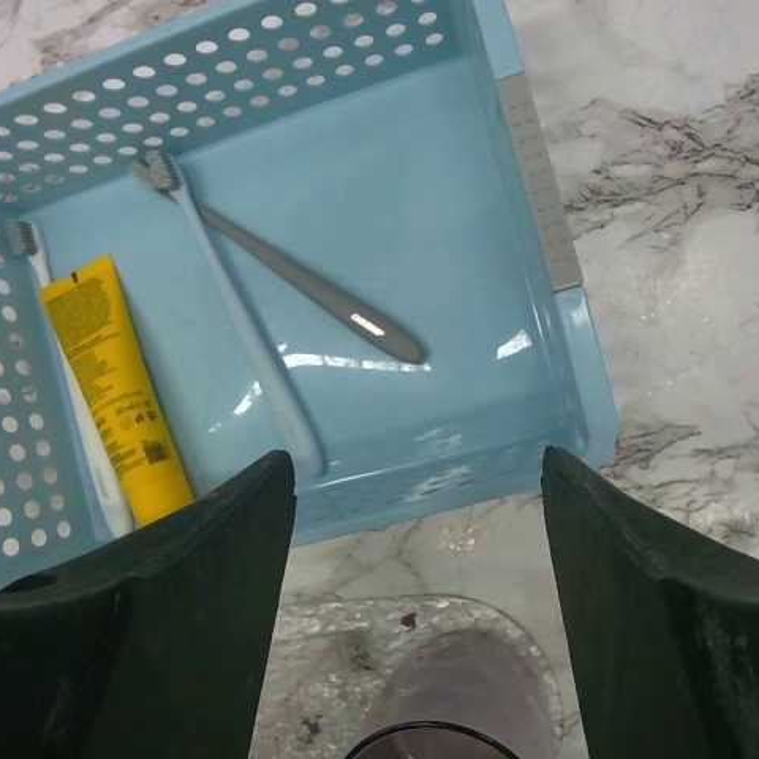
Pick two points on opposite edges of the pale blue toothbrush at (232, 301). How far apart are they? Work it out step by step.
Real size ≈ 18.3 cm
Opposite edges: (155, 151), (320, 473)
Apparent size = √((320 − 155)² + (473 − 151)²) = 362 px
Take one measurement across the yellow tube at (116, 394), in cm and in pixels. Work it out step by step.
Real size ≈ 3.2 cm
Opposite edges: (89, 405), (149, 381)
Apparent size = √((149 − 89)² + (405 − 381)²) = 65 px
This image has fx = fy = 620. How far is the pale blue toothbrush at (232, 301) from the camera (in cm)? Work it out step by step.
Distance = focal length × real size ÷ apparent size = 620 × 18.3 ÷ 362 = 31.3 cm
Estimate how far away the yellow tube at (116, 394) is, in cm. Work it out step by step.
Distance = focal length × real size ÷ apparent size = 620 × 3.2 ÷ 65 = 30.5 cm
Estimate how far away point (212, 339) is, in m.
0.326
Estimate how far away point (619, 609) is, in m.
0.086
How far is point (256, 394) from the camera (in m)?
0.323
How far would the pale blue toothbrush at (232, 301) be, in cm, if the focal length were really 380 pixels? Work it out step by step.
Distance = focal length × real size ÷ apparent size = 380 × 18.3 ÷ 362 = 19.2 cm
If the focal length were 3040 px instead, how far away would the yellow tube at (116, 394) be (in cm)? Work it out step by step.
Distance = focal length × real size ÷ apparent size = 3040 × 3.2 ÷ 65 = 149.7 cm
